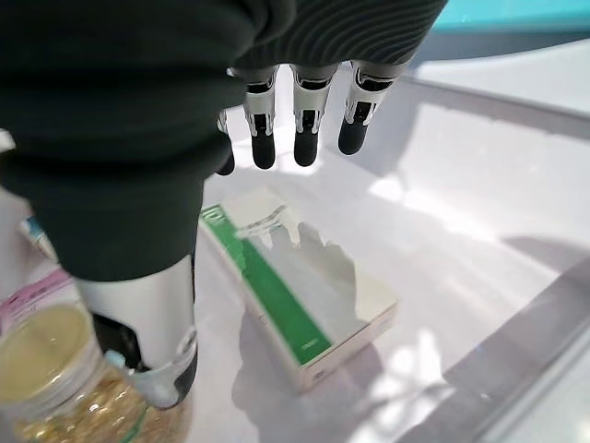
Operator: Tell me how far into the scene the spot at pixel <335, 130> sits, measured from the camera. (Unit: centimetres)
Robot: 36.7 cm
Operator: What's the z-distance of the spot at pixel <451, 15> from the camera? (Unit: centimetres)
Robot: 19.1 cm
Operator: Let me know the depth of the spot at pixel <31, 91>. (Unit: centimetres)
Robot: 3.9 cm
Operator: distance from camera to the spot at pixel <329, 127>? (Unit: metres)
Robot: 0.374 m
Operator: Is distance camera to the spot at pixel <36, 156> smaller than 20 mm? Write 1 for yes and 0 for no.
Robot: 0
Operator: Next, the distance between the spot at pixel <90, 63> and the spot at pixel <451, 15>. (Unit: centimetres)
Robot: 23.6 cm
